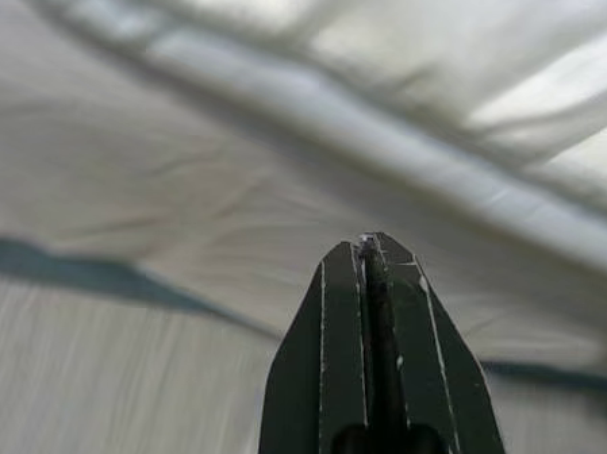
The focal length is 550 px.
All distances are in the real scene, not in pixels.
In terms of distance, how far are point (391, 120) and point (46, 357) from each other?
0.560 metres

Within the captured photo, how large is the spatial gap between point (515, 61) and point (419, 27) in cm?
2.8

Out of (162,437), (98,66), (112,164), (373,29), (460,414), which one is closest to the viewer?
(460,414)

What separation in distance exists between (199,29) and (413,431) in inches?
4.93

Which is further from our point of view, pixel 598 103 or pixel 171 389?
pixel 171 389

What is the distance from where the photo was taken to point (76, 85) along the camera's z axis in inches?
8.13

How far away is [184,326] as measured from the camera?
0.616m

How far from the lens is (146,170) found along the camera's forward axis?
25.2 cm

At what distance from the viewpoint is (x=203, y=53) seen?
0.163 meters

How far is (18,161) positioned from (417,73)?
0.206 metres

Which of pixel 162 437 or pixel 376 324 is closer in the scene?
pixel 376 324

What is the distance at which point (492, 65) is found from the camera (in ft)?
0.485

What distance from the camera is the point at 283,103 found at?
17.1 centimetres

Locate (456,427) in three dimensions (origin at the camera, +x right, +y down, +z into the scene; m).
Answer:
(0.018, 0.023, 0.065)

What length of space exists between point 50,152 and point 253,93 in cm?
12.7

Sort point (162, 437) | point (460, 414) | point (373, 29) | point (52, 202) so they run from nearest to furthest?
point (460, 414), point (373, 29), point (52, 202), point (162, 437)

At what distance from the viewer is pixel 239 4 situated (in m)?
0.148

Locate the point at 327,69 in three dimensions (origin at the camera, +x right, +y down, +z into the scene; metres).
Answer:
(0.007, -0.043, 0.152)

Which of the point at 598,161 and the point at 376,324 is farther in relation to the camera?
the point at 598,161

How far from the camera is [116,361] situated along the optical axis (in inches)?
23.78

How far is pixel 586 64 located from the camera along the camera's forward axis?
0.488ft

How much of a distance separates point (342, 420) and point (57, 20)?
15.9 cm

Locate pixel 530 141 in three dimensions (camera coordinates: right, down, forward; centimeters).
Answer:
(6.2, -2.3, 14.8)
